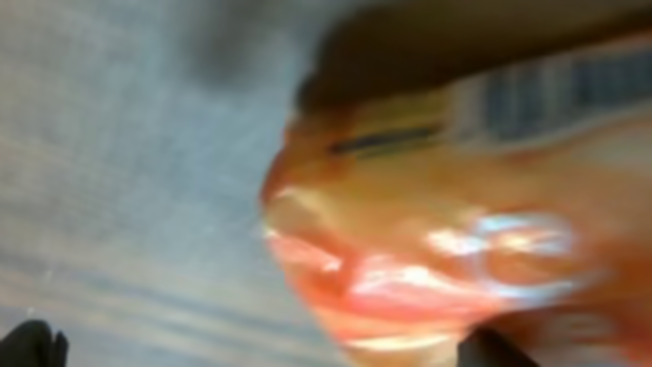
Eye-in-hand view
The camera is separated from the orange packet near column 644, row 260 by nine centimetres.
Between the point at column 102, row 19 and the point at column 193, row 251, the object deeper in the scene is the point at column 193, row 251.
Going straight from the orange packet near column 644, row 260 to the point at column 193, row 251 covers eight centimetres.
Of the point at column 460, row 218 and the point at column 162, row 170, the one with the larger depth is the point at column 162, row 170.
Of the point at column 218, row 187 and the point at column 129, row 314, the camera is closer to the point at column 218, row 187.
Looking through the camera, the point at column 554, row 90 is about nine centimetres away.
